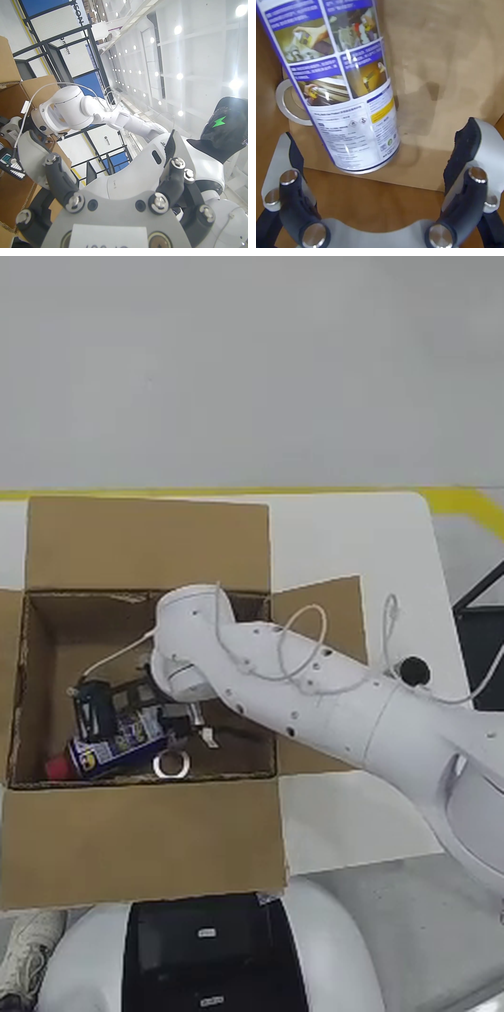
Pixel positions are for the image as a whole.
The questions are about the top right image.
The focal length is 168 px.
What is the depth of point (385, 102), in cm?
10.9
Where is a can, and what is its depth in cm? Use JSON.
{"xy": [334, 59], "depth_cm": 8.2}
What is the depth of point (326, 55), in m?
0.080
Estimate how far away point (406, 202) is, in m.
0.222
